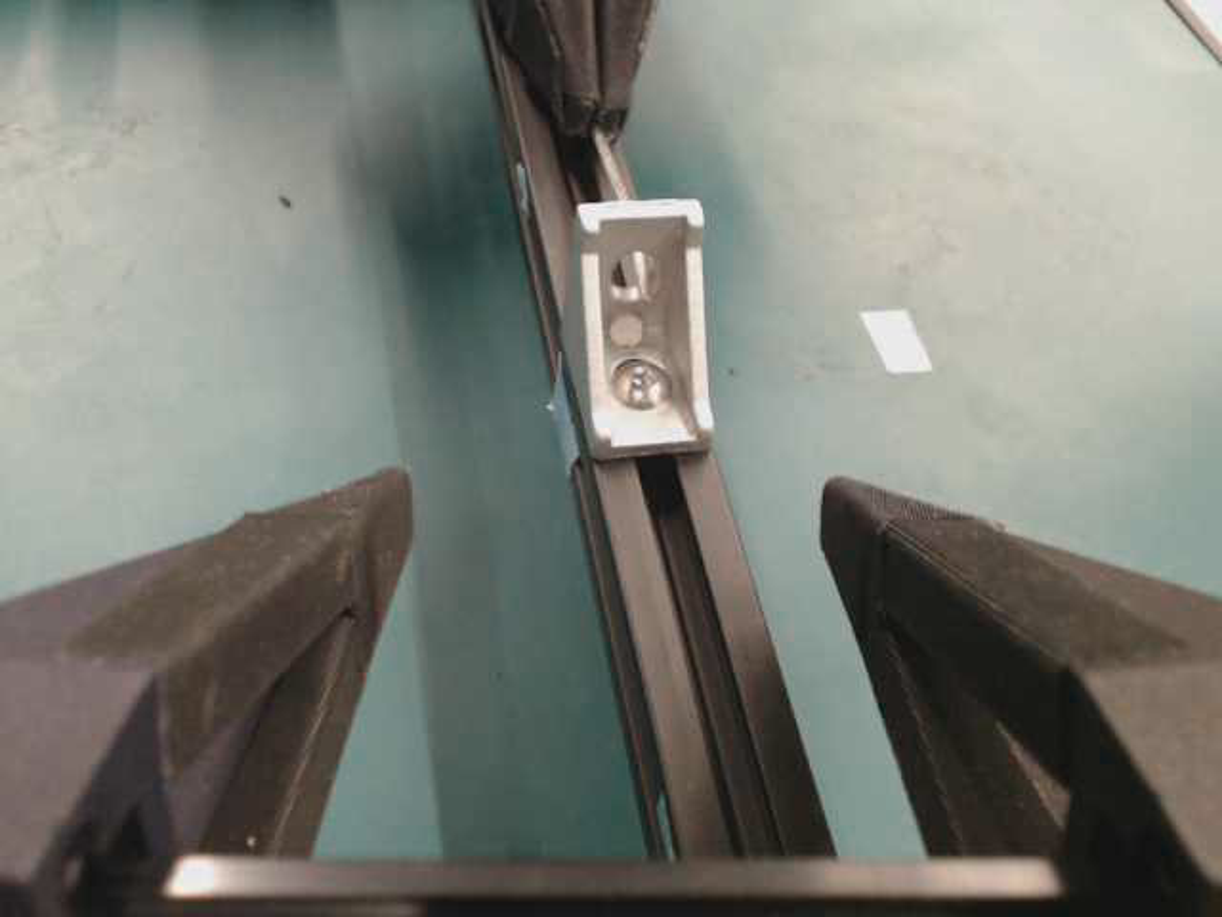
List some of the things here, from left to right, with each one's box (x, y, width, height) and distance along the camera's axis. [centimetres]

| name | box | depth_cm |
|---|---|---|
| silver metal bracket | [561, 201, 153, 257] | 19.3 |
| white paper piece | [861, 309, 71, 65] | 25.9 |

